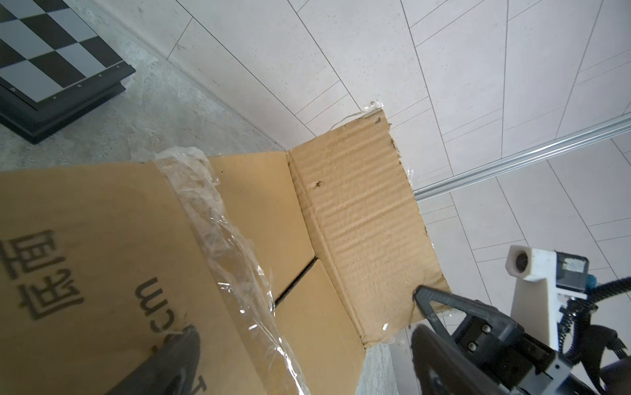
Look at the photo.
* **gripper centering move for the checkered board case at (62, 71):** Left 23.2 cm, up 10.6 cm
* **forward fingertip travel left to the checkered board case:** 18.9 cm
